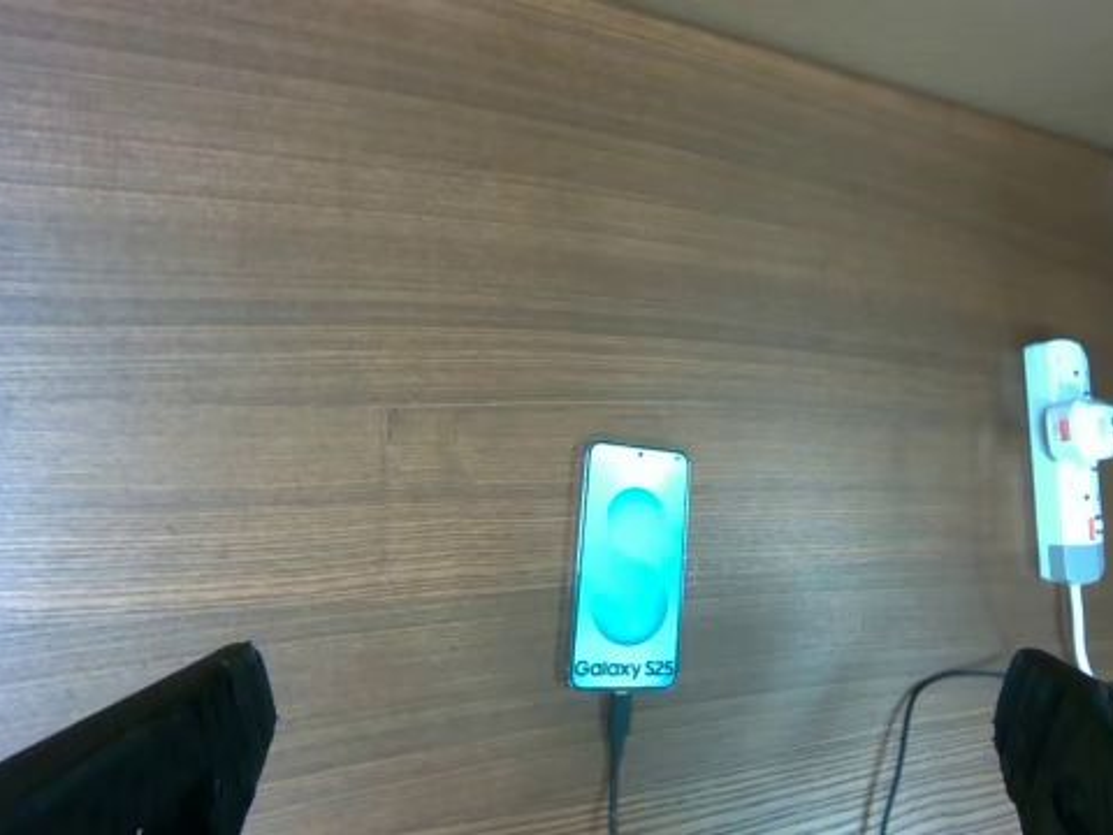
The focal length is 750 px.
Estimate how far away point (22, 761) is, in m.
0.064
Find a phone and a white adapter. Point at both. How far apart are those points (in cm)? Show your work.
Phone: pixel (636, 478), depth ≈ 46.3 cm
White adapter: pixel (1074, 432), depth ≈ 59.5 cm
Difference in the image plane ≈ 34.8 cm
Depth difference = 59.5 − 46.3 = 13.2 cm
Distance = √(difference in the image plane² + depth difference²) = √(34.8² + 13.2²) = 37.2 cm
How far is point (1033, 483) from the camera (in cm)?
63.5
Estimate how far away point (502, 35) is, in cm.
46.7
